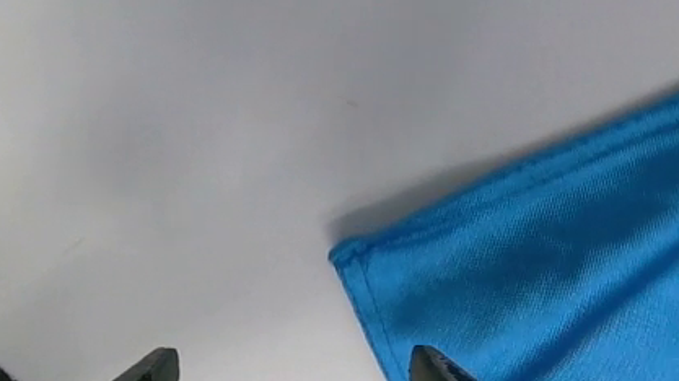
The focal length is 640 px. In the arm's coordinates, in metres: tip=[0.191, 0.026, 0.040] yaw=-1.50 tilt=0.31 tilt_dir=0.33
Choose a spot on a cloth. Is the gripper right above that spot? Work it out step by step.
Cloth: at (617, 280)
Spot straight below the gripper: (303, 280)
Offset right in the image ~ 0.084 m
Offset up in the image ~ 0.005 m
Image right, in the arm's axes = (cos(yaw), sin(yaw)) = (cos(-1.50), sin(-1.50)) = (0.071, -0.997)
Image up, in the arm's axes = (-sin(yaw), cos(yaw)) = (0.997, 0.071)
Move = offset right * image right + offset up * image up = 0.084 * (0.071, -0.997) + 0.005 * (0.997, 0.071) = (0.011, -0.083) m
New position = tip + move = (0.191, 0.026) + (0.011, -0.083) = (0.202, -0.057) m
Length of the move = sqrt(0.011**2 + (-0.083)**2) = 0.084 m
Lined up (within 0.02 m)? 0.084 >= 0.02, so no
